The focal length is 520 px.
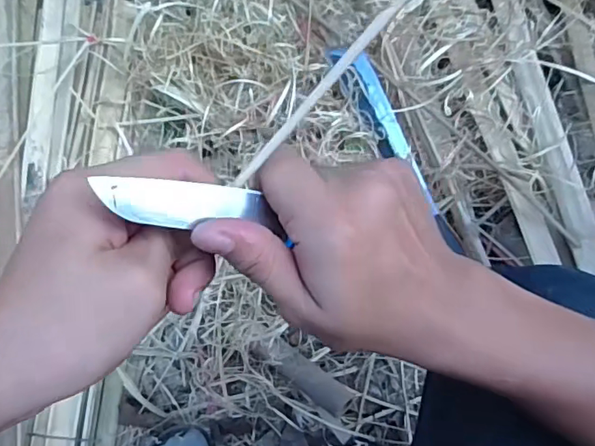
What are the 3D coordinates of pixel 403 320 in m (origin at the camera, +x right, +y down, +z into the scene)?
(0.048, 0.046, 0.236)

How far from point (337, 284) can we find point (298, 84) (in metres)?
0.566

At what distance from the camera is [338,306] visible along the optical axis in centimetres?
21.5

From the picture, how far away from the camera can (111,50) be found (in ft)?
2.559

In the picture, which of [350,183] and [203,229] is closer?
[203,229]

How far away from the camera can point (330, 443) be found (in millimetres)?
622

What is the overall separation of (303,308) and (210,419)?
479 millimetres

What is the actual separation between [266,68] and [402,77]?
0.189 m

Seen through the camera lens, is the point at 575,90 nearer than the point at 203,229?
No

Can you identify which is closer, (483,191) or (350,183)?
(350,183)

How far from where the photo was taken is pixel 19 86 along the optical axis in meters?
0.740

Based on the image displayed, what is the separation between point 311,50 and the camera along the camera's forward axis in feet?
2.517

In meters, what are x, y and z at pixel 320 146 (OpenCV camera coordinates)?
(0.027, -0.095, 0.701)

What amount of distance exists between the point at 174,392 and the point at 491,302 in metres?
0.509

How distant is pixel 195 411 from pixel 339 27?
56.5 cm

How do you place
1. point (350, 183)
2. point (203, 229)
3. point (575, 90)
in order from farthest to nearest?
point (575, 90) > point (350, 183) > point (203, 229)

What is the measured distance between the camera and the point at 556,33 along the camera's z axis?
0.772m

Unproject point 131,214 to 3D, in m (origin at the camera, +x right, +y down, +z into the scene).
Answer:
(-0.060, -0.002, 0.184)

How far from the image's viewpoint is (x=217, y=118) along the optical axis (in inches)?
29.11

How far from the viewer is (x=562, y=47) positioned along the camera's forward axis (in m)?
0.765

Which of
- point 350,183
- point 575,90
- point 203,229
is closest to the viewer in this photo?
point 203,229

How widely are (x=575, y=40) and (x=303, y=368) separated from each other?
1.869ft

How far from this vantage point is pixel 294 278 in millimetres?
214
